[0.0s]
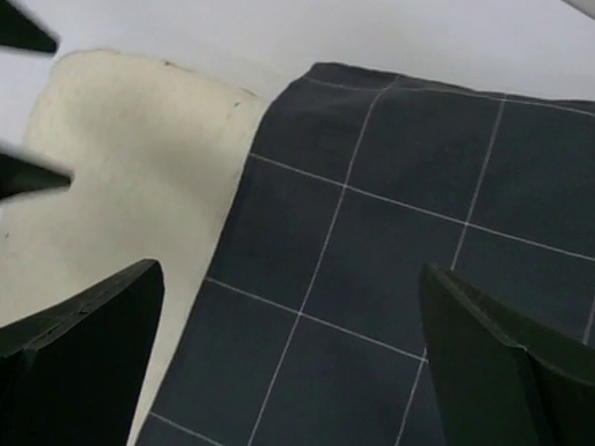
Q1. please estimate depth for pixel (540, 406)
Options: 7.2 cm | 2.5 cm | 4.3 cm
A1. 7.2 cm

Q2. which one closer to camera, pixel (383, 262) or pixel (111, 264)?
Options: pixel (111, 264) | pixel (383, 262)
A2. pixel (383, 262)

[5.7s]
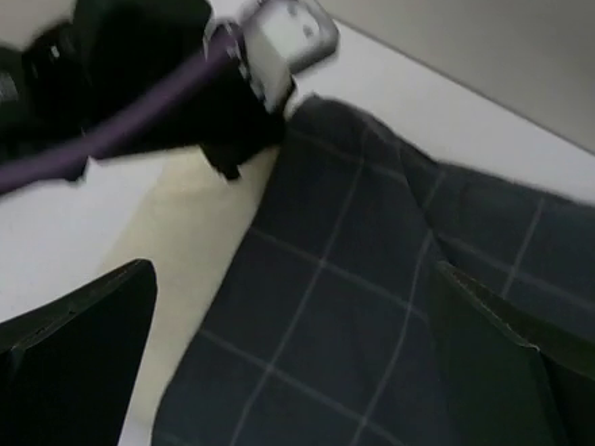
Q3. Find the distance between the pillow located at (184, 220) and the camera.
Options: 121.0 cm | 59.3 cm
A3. 59.3 cm

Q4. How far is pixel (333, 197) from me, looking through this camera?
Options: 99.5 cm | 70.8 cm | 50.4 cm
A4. 50.4 cm

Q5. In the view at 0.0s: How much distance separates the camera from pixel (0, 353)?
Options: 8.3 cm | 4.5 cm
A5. 8.3 cm

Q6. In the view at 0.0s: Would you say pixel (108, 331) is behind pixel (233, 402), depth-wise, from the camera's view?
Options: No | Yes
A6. No

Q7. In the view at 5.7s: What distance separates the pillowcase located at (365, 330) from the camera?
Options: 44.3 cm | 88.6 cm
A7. 44.3 cm

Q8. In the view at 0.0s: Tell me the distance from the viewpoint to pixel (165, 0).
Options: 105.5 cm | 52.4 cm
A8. 52.4 cm

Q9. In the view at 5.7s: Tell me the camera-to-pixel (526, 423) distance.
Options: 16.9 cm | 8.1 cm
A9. 8.1 cm

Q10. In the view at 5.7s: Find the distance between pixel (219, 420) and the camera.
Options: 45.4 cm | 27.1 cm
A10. 45.4 cm

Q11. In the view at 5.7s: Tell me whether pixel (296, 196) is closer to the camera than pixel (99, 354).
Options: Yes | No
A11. No

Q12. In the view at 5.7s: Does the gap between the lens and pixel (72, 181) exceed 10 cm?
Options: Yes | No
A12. Yes

